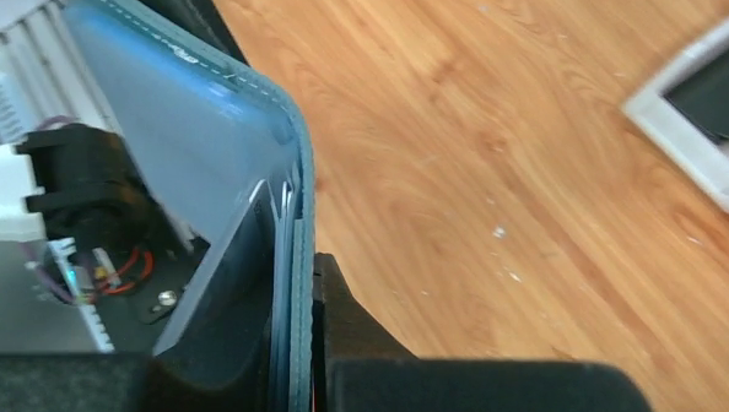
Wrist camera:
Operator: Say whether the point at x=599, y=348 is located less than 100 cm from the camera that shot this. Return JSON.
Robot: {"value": true}
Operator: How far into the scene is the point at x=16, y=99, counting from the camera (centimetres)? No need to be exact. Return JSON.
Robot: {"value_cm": 56}
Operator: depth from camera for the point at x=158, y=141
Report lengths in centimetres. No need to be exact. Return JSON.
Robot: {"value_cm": 14}
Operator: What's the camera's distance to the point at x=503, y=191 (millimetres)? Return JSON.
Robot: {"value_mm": 488}
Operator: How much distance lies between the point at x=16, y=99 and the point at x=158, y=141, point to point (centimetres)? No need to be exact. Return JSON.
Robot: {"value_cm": 55}
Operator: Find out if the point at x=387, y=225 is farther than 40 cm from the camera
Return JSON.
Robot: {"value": true}
